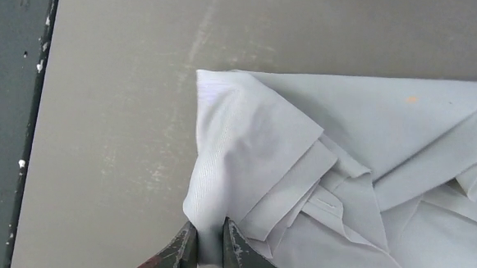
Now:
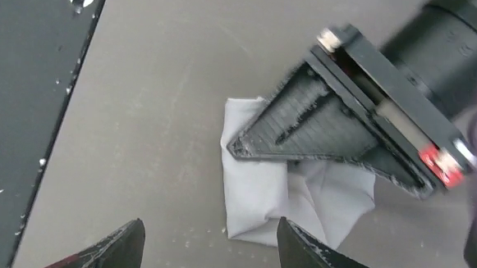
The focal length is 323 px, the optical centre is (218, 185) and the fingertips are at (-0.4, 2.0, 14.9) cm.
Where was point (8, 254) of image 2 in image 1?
[3, 263]
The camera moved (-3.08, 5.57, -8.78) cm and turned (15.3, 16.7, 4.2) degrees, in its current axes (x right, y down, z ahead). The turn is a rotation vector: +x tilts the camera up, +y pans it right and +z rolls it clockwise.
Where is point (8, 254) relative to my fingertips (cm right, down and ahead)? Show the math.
Same point in image 1: (3, 263)
Lens distortion: small
With the camera's turn undone = (3, 263) rotated by (-15.3, -16.7, -4.2) degrees = (-210, 439)
Parallax in x = -210 − 8 = -218 px
Pixels from centre = -210 − 218 = -428 px
Depth = (focal length × move right − pixels from centre × move ahead) / parallax = (323 × (-3.08) − (-428) × (-8.78)) / (-218) = (-994.84 − 3757.84) / (-218) = -4752.68 / (-218) = 21.8 cm
Right of the camera ≈ -14.4 cm
Down from the camera ≈ 4.7 cm
From the fingertips = (right, down, depth) − fingertips = (-14.4, 4.7, 21.8) − (-0.4, 2.0, 14.9) = (-14.0, 2.7, 6.9) cm
Would closing now pinch that exact spot? no
